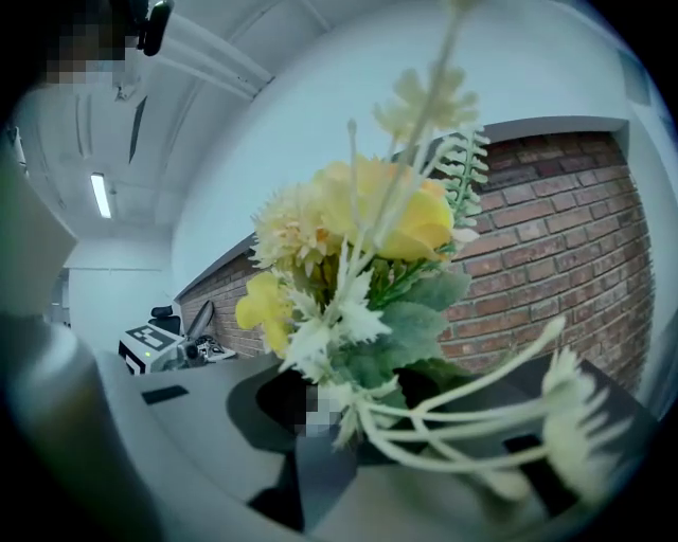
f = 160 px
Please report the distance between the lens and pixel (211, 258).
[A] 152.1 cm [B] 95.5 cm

[B]

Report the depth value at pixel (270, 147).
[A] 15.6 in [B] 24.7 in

[B]

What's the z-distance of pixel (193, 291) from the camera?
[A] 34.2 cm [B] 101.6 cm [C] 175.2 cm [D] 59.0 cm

[C]

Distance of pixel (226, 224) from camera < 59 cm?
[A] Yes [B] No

[B]

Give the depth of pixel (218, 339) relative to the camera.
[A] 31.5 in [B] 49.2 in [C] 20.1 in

[B]

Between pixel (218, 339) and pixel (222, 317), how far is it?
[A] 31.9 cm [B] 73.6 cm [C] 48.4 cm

[A]

